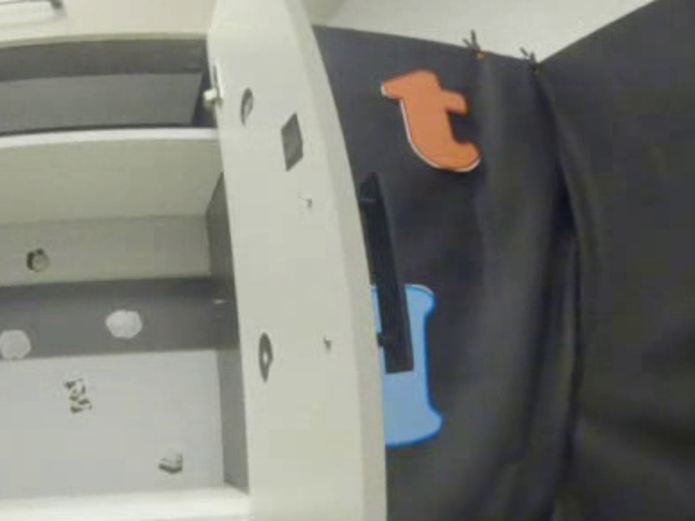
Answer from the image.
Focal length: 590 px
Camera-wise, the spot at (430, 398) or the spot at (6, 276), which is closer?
the spot at (6, 276)
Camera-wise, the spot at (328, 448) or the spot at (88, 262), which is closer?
the spot at (328, 448)
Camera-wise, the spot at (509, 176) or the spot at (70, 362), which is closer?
the spot at (70, 362)
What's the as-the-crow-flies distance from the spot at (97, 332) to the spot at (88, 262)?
120 millimetres
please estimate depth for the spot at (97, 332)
751 millimetres
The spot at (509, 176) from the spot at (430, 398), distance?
518 millimetres
